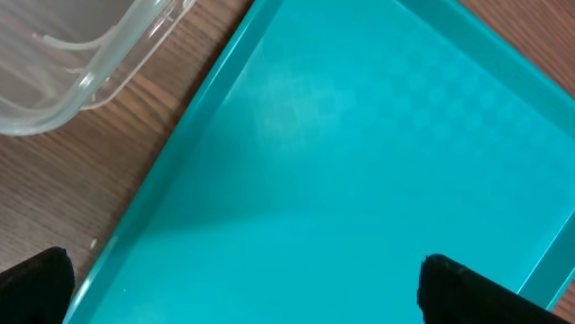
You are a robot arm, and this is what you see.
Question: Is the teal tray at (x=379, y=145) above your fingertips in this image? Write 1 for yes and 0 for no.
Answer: 1

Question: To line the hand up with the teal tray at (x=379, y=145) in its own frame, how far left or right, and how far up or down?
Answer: right 3.4 inches, down 1.4 inches

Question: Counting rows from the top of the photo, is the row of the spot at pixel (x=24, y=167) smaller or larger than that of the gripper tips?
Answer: smaller

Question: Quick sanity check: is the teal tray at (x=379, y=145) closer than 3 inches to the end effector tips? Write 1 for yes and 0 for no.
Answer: 0

